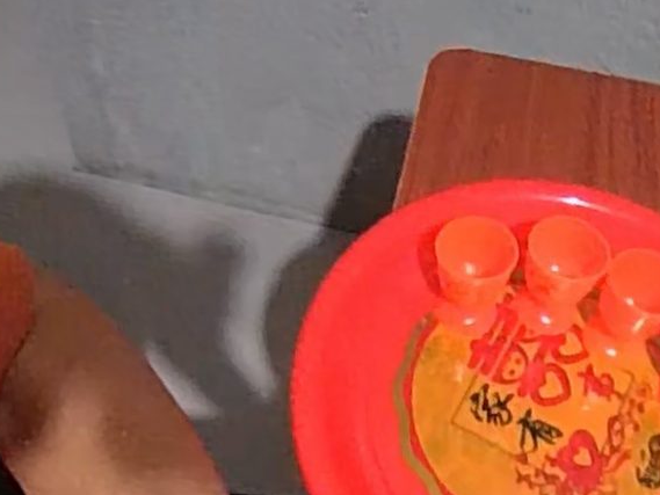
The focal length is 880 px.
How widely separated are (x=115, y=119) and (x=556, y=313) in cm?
76.5

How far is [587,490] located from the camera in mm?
434

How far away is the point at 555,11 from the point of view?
0.819 m

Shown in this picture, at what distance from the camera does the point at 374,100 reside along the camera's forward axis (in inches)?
38.52

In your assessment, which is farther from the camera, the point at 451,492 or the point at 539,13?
the point at 539,13

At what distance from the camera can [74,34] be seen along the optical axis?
99.5 cm

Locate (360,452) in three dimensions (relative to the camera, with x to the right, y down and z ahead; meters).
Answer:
(0.015, 0.099, 0.431)

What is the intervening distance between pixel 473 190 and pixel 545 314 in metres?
0.085

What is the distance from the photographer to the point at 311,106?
1012 millimetres

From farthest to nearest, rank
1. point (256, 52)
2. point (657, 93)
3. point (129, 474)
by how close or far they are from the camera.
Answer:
1. point (256, 52)
2. point (657, 93)
3. point (129, 474)

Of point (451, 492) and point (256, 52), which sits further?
point (256, 52)

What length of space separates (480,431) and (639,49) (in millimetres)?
522

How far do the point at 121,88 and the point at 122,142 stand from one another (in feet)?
0.369

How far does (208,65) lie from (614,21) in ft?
1.471

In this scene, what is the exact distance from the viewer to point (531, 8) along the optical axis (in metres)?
0.826

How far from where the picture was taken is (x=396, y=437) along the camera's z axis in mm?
445

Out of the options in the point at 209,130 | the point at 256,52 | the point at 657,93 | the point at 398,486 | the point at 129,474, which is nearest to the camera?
the point at 129,474

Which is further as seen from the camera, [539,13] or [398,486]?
[539,13]

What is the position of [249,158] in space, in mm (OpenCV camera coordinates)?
(-101, -115, 1119)

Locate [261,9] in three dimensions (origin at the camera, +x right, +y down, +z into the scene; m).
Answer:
(-0.071, -0.250, 0.912)

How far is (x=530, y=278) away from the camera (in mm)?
458

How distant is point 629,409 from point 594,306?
2.44 inches

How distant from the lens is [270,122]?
1052mm
